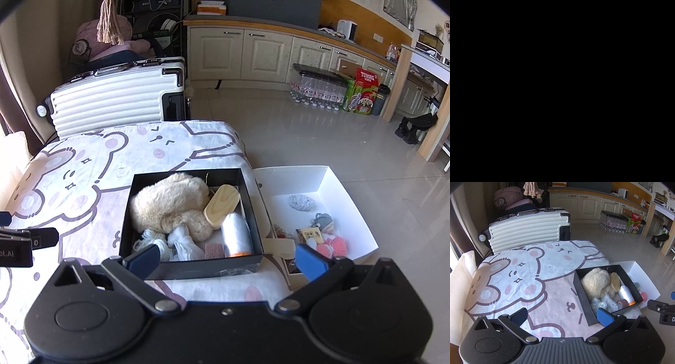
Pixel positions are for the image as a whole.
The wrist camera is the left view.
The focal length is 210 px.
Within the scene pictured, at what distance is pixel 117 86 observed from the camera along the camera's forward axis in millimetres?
502

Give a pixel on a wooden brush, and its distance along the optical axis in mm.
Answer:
(222,207), 369 mm

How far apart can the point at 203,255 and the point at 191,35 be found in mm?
1359

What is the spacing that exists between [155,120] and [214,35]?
3.041 feet

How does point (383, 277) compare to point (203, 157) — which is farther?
point (203, 157)

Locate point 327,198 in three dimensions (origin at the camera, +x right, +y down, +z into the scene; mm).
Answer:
(318, 16, 630)

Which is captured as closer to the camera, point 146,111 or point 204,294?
point 204,294

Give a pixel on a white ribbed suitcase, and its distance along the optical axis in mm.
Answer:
(113,97), 525 mm

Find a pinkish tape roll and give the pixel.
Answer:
(214, 250)

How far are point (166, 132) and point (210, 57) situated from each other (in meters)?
0.966

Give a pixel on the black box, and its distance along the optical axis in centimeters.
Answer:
[194,270], 27.5 centimeters

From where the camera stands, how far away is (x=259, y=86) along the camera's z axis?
4.586ft

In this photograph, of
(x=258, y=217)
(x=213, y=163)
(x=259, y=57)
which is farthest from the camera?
(x=259, y=57)

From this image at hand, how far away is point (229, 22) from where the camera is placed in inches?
39.27

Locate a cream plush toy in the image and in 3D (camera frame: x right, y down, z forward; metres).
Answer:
(169, 204), at (-0.093, 0.017, 0.314)

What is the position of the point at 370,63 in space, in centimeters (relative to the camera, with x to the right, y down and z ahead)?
(123.0, -114.1, 123.7)

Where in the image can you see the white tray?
(336,205)

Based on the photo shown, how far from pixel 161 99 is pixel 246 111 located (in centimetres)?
65.3

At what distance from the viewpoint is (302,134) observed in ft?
3.279

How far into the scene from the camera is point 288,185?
64.7 centimetres

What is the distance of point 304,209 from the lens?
61.9 centimetres

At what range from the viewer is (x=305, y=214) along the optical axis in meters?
0.611

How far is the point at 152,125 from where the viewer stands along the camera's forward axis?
59.7 centimetres
